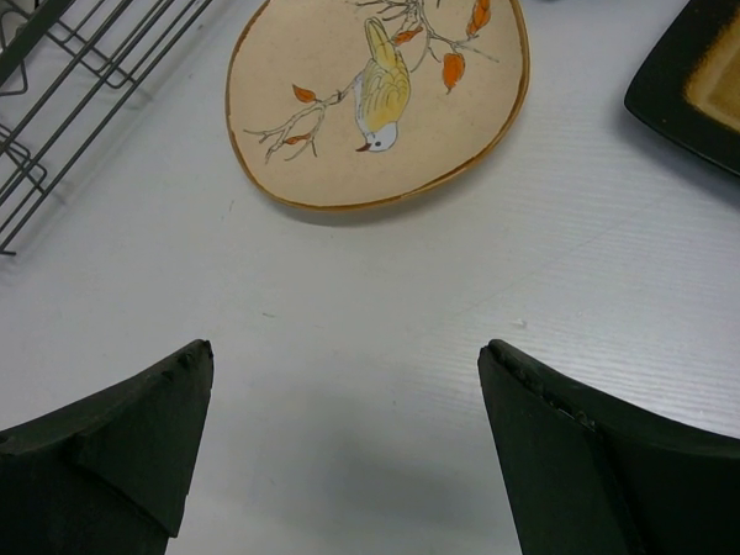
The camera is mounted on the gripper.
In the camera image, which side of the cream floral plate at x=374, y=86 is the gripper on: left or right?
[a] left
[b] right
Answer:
a
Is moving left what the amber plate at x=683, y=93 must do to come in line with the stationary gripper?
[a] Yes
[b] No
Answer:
a
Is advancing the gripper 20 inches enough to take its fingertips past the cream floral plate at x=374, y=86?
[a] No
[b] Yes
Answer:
b
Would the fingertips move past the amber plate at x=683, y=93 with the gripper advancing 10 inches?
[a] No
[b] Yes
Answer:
b
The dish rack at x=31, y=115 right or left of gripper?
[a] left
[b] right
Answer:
a
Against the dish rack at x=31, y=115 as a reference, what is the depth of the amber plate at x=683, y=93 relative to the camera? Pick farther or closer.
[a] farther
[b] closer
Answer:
b
